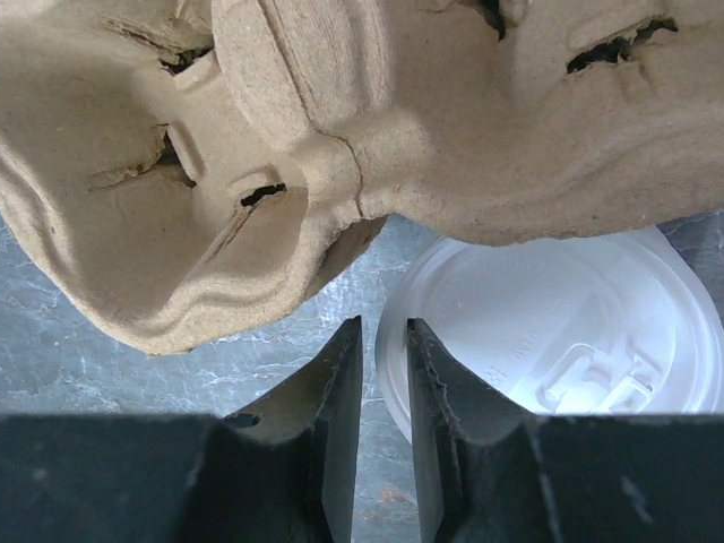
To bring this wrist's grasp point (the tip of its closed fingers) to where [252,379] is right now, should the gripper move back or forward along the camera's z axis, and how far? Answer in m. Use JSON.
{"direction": "forward", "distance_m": 0.096}

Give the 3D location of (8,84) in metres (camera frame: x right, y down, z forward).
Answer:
(-0.097, -0.051, 0.139)

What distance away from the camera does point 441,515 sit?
2.41 inches

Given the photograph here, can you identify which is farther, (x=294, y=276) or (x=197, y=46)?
(x=197, y=46)

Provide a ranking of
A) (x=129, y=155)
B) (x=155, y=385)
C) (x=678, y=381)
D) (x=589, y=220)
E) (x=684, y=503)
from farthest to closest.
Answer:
(x=155, y=385), (x=129, y=155), (x=678, y=381), (x=589, y=220), (x=684, y=503)

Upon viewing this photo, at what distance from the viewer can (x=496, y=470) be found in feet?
0.140

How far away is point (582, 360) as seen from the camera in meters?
0.137

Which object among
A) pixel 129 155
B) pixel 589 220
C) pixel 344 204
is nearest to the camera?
pixel 589 220

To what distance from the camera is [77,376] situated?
29.7 cm

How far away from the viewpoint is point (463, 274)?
0.138m

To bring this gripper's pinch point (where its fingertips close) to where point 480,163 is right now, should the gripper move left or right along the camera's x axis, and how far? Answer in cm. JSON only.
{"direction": "right", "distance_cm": 1.8}

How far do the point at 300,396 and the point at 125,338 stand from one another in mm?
85

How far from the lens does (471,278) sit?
0.138m

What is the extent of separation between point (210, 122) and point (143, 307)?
61 millimetres

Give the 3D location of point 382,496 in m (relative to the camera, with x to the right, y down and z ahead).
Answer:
(0.011, 0.112, 0.243)

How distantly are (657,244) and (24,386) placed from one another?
363 mm

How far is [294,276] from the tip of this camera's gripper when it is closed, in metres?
0.046

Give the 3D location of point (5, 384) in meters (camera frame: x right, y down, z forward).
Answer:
(-0.232, 0.073, 0.330)

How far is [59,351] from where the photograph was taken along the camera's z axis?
0.965 ft

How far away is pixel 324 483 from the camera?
0.065 metres

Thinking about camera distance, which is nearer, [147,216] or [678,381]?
[678,381]

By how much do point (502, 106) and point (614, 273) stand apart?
0.055m

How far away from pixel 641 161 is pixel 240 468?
0.242 feet

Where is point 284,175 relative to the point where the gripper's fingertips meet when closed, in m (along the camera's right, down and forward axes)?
(-0.031, -0.047, 0.004)

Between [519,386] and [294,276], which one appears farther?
[519,386]

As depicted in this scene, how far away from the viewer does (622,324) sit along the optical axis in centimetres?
13.1

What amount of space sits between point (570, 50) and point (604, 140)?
0.042m
